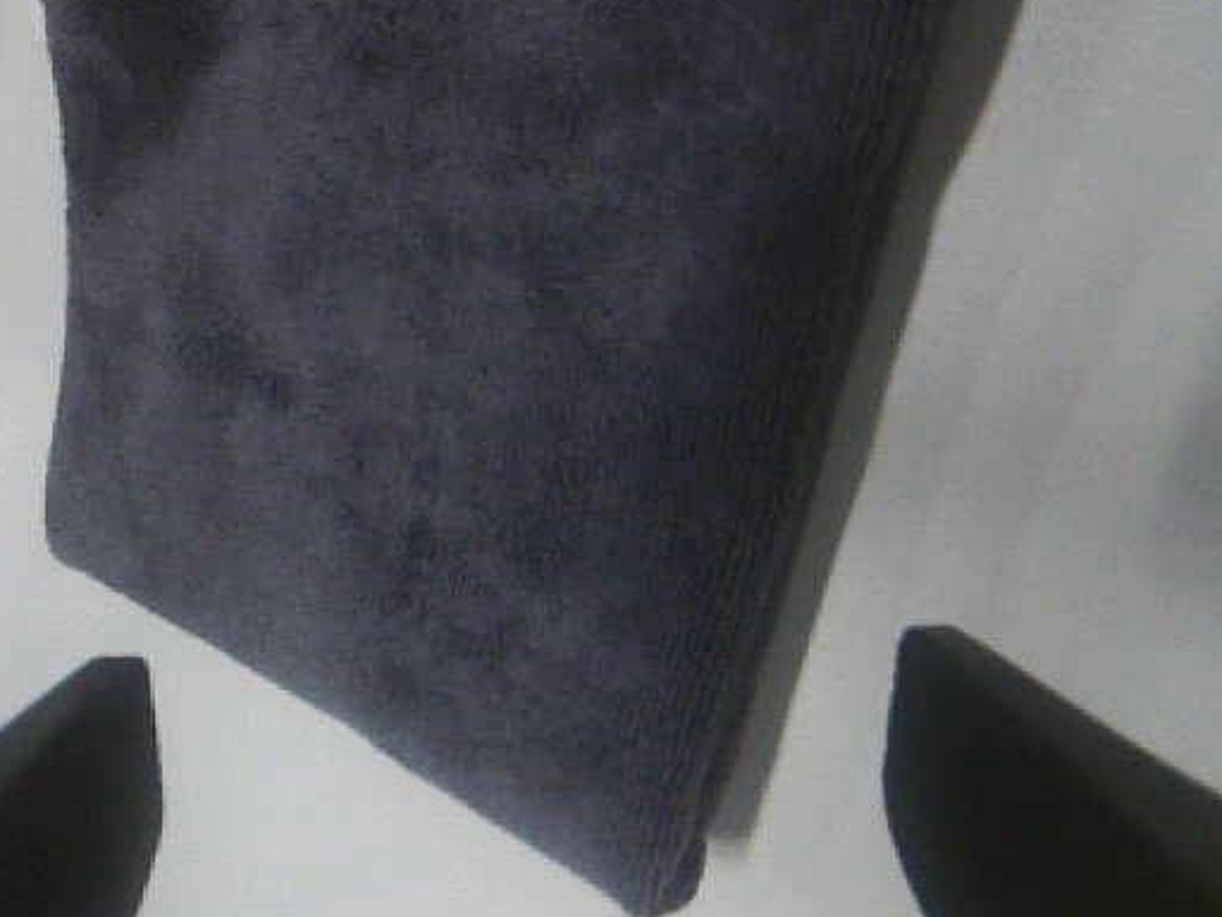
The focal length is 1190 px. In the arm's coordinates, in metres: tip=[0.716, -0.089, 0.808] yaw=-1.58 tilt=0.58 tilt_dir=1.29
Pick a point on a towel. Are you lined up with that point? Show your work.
Towel: at (476, 199)
Where the gripper would land: (682, 594)
Gap right in the image ≈ -0.033 m
Gap up in the image ≈ 0.051 m
Image right, in the arm's axes = (cos(yaw), sin(yaw)) = (cos(-1.58), sin(-1.58)) = (-0.009, -1.000)
Image up, in the arm's axes = (-sin(yaw), cos(yaw)) = (1.000, -0.009)
Move = gap right · image right + gap up · image up = -0.033 · (-0.009, -1.000) + 0.051 · (1.000, -0.009) = (0.051, 0.033) m
Target = tip + move = (0.716, -0.089) + (0.051, 0.033) = (0.767, -0.056) m
Distance to move = √(0.051² + 0.033²) = 0.061 m
Lined up (within 0.02 m)? 0.061 ≥ 0.02, so no
